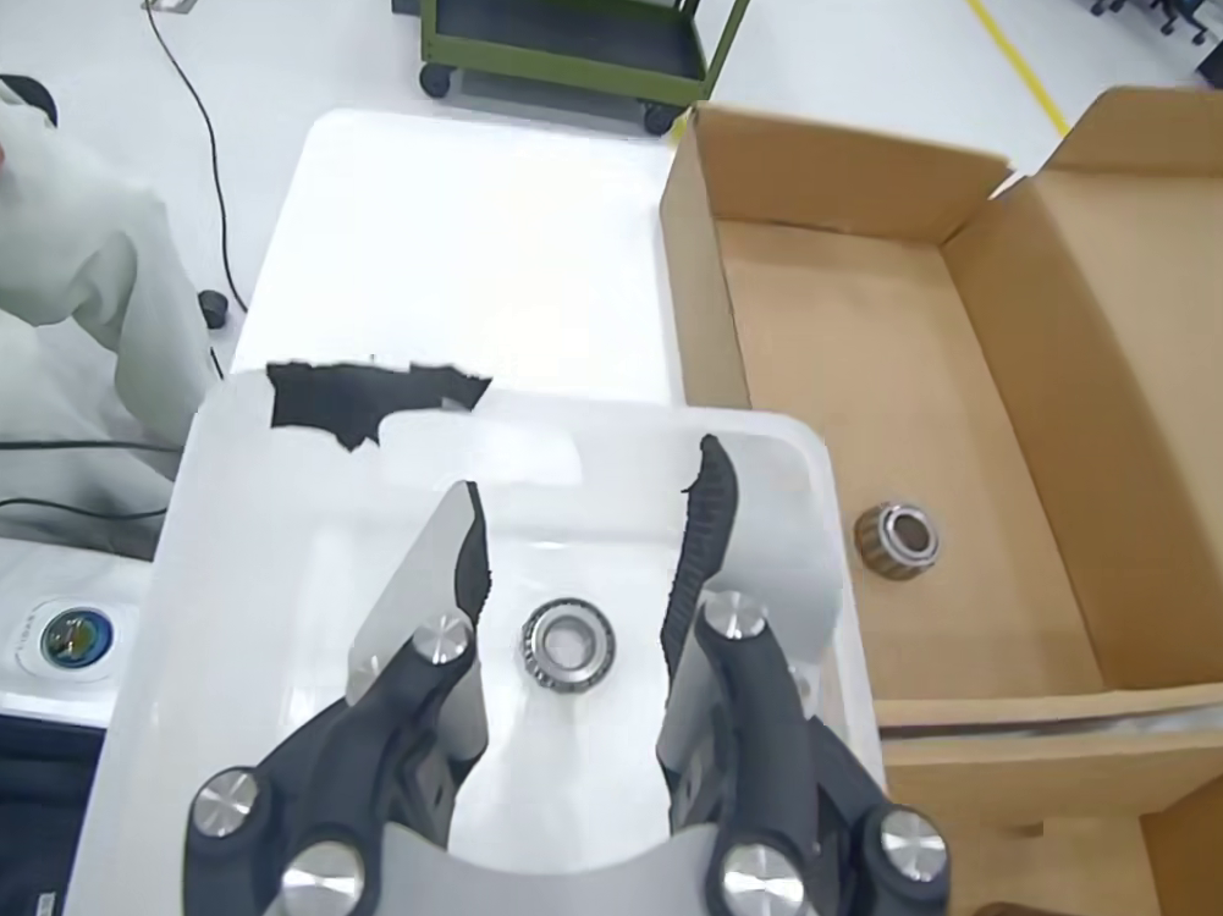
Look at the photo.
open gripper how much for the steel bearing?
3.9 centimetres
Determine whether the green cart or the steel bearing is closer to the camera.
the steel bearing
